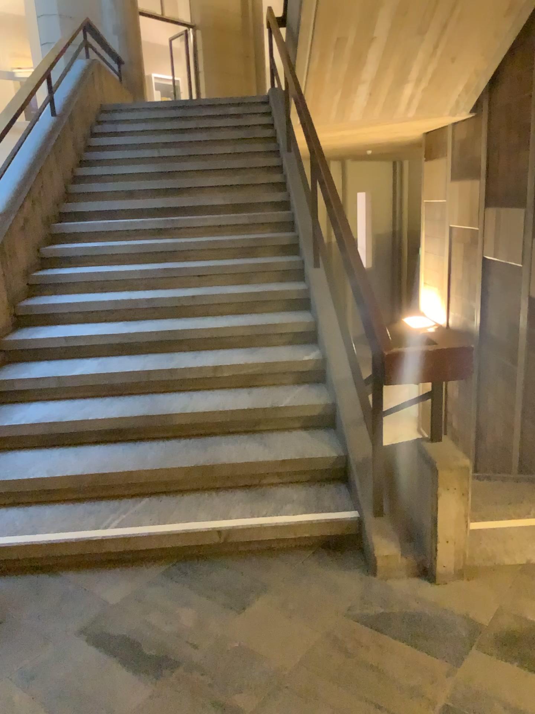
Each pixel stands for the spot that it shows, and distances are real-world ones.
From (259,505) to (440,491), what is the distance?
2.76 feet

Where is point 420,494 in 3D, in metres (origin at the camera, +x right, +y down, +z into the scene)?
(0.67, 0.63, 2.57)

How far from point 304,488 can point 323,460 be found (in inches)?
6.6

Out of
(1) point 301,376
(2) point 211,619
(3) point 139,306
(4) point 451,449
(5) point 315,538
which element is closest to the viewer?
(2) point 211,619

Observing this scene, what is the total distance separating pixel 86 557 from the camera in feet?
8.34

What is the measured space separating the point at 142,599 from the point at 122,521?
0.40 meters

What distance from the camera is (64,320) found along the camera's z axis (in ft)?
12.4

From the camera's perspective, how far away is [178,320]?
3764 mm

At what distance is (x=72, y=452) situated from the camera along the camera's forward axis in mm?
3029

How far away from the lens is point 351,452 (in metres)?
2.69

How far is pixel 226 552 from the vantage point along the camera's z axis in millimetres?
2557

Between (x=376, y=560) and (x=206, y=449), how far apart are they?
3.32ft

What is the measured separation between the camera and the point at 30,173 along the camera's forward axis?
433 cm

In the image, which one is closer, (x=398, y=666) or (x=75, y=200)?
(x=398, y=666)

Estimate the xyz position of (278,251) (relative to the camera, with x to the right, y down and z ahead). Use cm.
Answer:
(9, -74, 448)

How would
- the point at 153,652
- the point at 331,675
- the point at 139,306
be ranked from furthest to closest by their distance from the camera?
1. the point at 139,306
2. the point at 153,652
3. the point at 331,675

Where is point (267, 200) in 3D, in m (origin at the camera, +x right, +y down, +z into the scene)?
(0.01, -1.23, 4.91)

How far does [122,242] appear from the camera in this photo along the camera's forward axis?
14.5ft

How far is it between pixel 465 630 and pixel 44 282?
3356mm

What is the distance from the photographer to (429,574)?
2338 millimetres

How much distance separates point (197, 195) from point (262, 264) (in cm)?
105

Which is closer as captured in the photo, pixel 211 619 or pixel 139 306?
pixel 211 619
